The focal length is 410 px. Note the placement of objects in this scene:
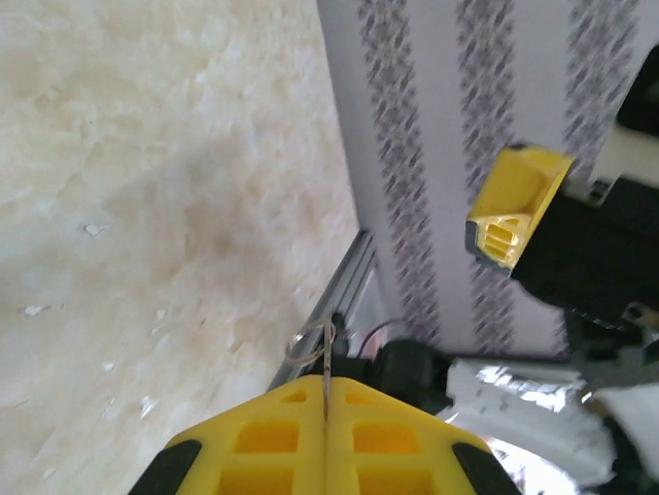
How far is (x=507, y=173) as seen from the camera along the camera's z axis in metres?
0.161

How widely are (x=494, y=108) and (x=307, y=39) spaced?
0.284 metres

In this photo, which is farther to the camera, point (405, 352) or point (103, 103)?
point (405, 352)

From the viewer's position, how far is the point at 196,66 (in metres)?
0.305

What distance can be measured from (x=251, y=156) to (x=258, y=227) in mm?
66

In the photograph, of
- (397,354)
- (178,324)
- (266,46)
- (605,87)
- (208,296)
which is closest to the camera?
(178,324)

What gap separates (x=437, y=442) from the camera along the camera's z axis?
64mm

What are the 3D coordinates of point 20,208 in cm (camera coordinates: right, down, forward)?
(-14.2, -2.0, 18.7)

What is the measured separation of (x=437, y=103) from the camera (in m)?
0.599

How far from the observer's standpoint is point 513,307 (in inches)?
28.74

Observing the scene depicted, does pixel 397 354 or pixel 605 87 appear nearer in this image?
pixel 397 354

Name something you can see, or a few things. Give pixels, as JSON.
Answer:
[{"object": "key", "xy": [326, 361]}]

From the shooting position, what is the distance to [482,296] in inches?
28.99

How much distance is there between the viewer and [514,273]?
8.34 inches

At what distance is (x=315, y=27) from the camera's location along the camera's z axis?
1.716 ft

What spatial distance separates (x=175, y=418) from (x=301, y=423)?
0.798ft

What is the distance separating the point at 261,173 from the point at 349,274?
0.283 metres

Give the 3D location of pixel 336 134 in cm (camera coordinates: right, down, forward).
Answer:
(2.0, -16.8, 58.6)
